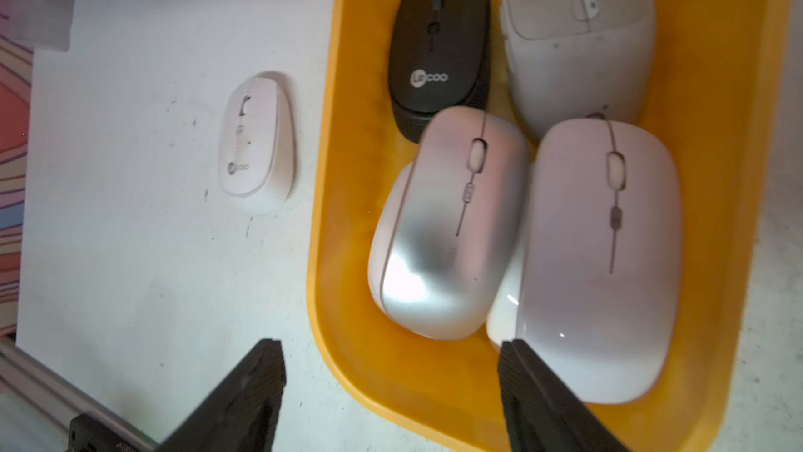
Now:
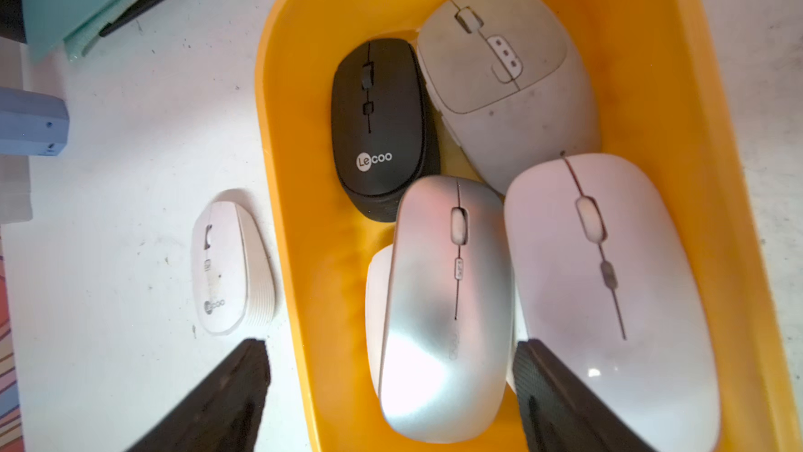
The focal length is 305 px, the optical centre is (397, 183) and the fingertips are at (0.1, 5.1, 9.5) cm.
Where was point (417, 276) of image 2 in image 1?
[429, 190]
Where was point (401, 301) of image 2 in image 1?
[410, 209]
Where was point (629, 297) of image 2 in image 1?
[626, 242]
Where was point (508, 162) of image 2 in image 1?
[553, 100]
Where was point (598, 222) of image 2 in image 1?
[622, 175]
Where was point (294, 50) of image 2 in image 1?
out of view
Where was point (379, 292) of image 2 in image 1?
[396, 197]
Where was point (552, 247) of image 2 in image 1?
[573, 185]
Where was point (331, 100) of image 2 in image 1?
[398, 13]
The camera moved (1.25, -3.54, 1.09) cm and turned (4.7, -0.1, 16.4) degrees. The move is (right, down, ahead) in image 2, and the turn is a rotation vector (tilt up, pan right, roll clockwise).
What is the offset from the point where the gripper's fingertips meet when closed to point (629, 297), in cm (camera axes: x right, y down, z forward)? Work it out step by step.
In image 1: (626, 242)
Lens distortion: small
Without the rotation = (626, 242) rotated by (-4.7, 0.1, -16.4) degrees = (640, 200)
Shift in y = 200 - 297 = -97 px
Pixels from centre = 200 - 183 = 17 px
Depth = (focal length × move down - pixels from centre × move ahead) / shift = (305 × (-3.54) - 17 × 1.09) / (-97) = (-1079.7 - 18.53) / (-97) = -1098.23 / (-97) = 11.3 cm
Right of the camera ≈ 8.6 cm
Down from the camera ≈ 3.9 cm
From the fingertips = (right, down, depth) - fingertips = (8.6, 3.9, 11.3) - (0.1, 5.1, 9.5) = (8.5, -1.2, 1.8) cm
Is that point where the fingertips would close? no
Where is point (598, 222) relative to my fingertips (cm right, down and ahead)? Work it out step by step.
In image 1: (622, 175)
Lens distortion: small
Without the rotation = (622, 175) rotated by (-4.7, 0.1, -16.4) degrees = (613, 137)
Shift in y = 137 - 222 = -85 px
Pixels from centre = 137 - 183 = -46 px
Depth = (focal length × move down - pixels from centre × move ahead) / shift = (305 × (-3.54) - (-46) × 1.09) / (-85) = (-1079.7 - (-50.14)) / (-85) = -1029.56 / (-85) = 12.1 cm
Right of the camera = (x - centre x) × depth / focal length = (598 - 397) × 12.1 / 305 = 8.0 cm
Down from the camera = (y - centre y) × depth / focal length = (222 - 183) × 12.1 / 305 = 1.5 cm
From the fingertips = (right, down, depth) - fingertips = (8.0, 1.5, 12.1) - (0.1, 5.1, 9.5) = (7.9, -3.6, 2.6) cm
Is that point where the fingertips would close? no
